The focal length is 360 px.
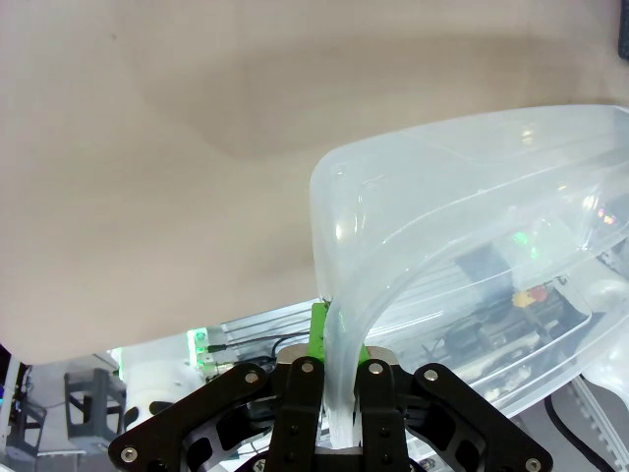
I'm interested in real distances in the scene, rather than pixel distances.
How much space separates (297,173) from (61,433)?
103.07 inches

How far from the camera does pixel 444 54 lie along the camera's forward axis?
0.283 metres

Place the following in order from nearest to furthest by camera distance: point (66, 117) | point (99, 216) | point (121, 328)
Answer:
point (66, 117), point (99, 216), point (121, 328)

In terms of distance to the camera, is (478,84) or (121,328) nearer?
(478,84)

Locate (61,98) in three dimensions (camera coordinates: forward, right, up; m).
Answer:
(0.215, -0.200, 0.112)

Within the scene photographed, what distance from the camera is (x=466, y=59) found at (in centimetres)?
29.0

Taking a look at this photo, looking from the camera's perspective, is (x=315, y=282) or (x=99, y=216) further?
(x=315, y=282)

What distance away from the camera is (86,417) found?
5.308 ft

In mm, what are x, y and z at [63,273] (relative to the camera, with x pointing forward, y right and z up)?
(313, -268, -35)

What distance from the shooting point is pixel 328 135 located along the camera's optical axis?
0.308 meters

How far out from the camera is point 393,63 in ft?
0.912

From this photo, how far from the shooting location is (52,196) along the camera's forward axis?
0.261 m

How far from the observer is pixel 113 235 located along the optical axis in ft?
1.003

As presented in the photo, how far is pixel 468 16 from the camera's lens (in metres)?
0.261

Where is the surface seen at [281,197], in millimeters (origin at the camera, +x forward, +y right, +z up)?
(336, -31, 42)

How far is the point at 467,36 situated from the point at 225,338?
609mm

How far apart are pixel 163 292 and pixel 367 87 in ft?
0.973

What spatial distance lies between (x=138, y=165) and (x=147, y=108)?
52 millimetres

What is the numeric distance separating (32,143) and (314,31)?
0.827 ft

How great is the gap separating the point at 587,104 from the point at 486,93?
20.1 cm

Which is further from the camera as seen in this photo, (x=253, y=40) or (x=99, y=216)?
(x=99, y=216)

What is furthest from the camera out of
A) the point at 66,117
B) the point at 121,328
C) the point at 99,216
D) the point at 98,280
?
the point at 121,328

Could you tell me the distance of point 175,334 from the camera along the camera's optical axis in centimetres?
41.6
